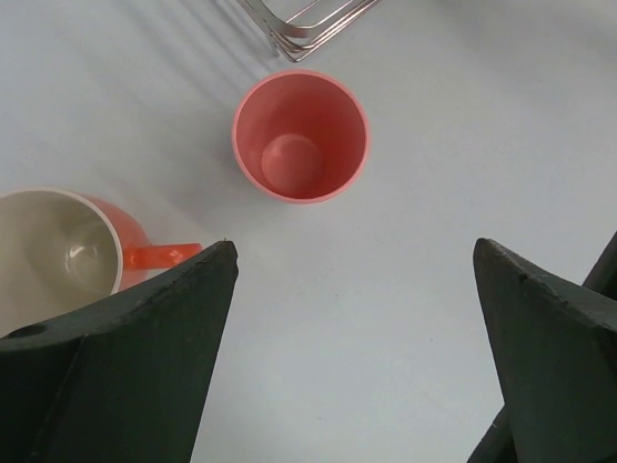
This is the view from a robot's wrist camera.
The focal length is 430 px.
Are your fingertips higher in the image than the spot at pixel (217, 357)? yes
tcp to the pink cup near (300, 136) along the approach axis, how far 180 mm
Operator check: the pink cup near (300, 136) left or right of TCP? left
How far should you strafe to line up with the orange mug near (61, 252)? left by 207 mm
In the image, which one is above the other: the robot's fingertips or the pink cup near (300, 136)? the pink cup near (300, 136)
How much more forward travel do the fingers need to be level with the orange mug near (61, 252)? 83 mm
